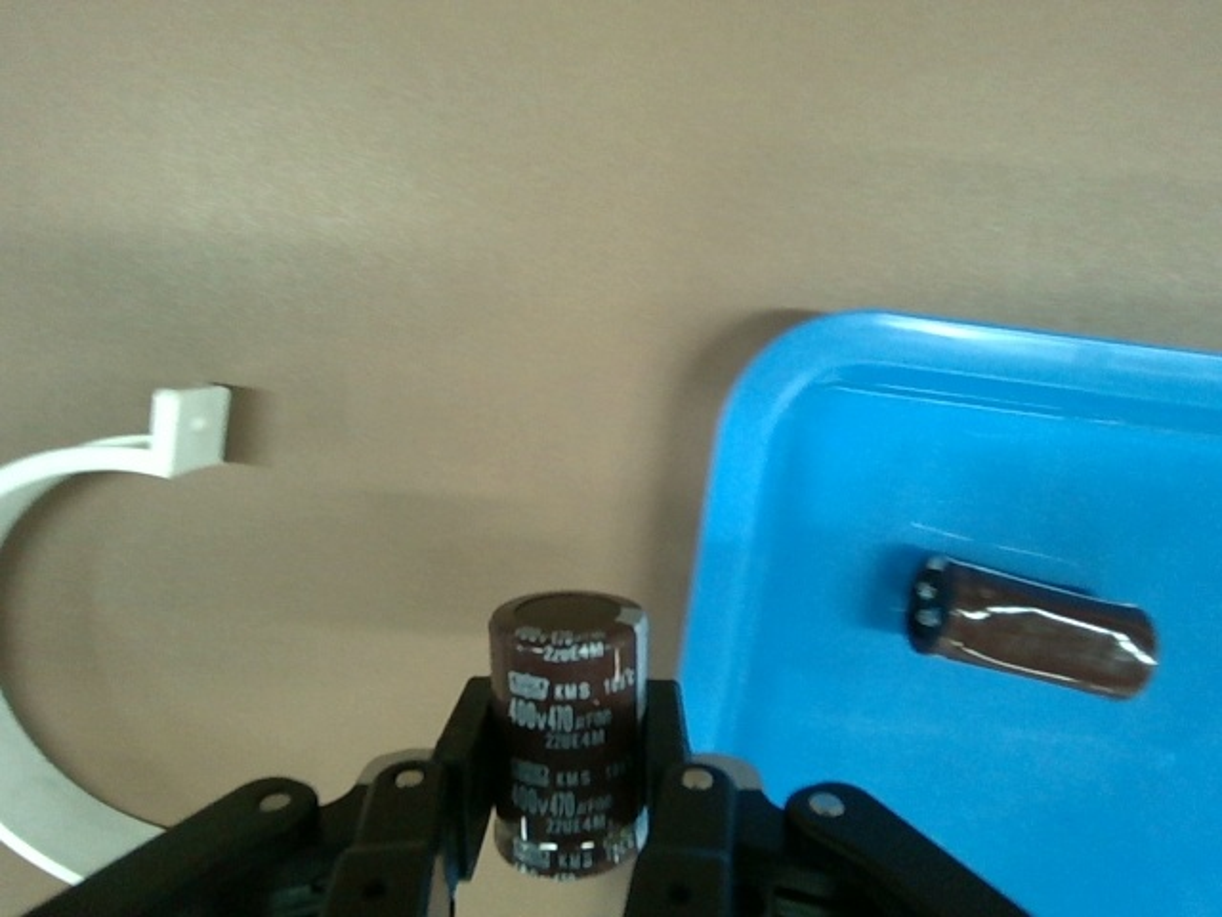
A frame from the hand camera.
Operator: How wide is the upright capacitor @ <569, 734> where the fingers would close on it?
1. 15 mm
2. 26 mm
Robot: 2
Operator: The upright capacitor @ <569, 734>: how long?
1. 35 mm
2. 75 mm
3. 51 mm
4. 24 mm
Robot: 3
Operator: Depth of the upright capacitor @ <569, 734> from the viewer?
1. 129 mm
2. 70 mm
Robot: 1
